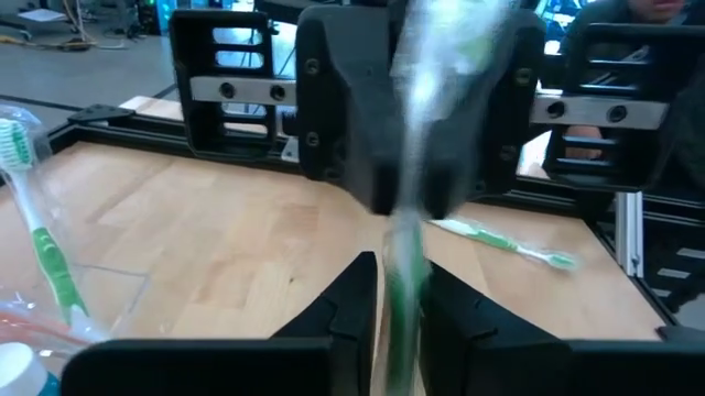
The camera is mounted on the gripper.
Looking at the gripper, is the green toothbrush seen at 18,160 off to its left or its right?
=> left
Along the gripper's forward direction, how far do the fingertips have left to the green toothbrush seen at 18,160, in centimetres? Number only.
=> 9
